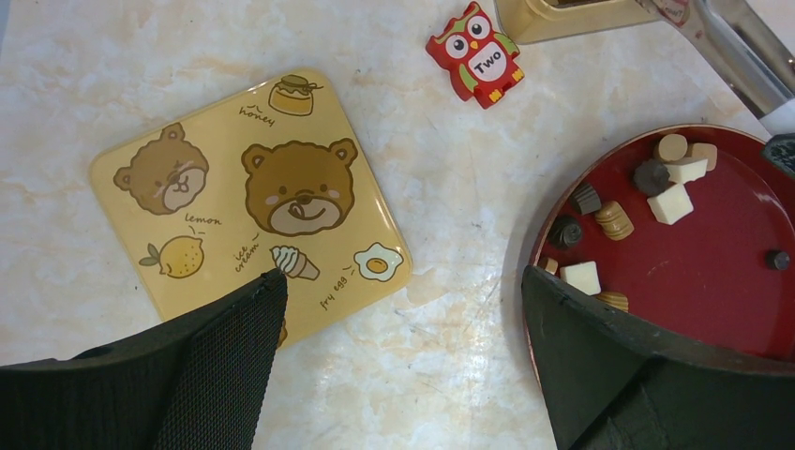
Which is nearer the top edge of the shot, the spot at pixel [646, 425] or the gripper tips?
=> the gripper tips
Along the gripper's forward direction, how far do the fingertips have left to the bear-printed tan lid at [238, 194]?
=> 4.8 inches
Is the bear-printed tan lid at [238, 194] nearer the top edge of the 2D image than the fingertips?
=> yes
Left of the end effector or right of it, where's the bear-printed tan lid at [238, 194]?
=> left
